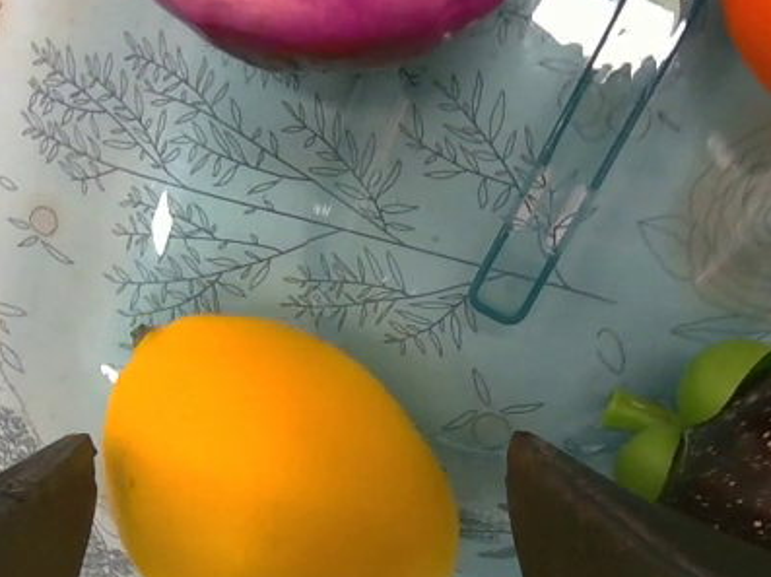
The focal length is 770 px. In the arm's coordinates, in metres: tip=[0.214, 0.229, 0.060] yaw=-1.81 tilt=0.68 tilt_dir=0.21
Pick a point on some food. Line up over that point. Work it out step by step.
Food: pixel (288, 517)
Going straight down, the gripper lands at: (300, 454)
Error right in the picture ≈ 0.003 m
Error up in the picture ≈ -0.007 m
Picture right, in the arm's axes = (cos(yaw), sin(yaw)) = (cos(-1.81), sin(-1.81)) = (-0.237, -0.972)
Picture up, in the arm's axes = (-sin(yaw), cos(yaw)) = (0.972, -0.237)
Move = error right · picture right + error up · picture up = 0.003 · (-0.237, -0.972) + (-0.007) · (0.972, -0.237) = (-0.008, -0.001) m
Goal = tip + move = (0.214, 0.229) + (-0.008, -0.001) = (0.206, 0.228) m
Length of the move = √((-0.008)² + (-0.001)²) = 0.008 m
Lined up to begin with (within 0.02 m)? 0.008 < 0.02, so yes
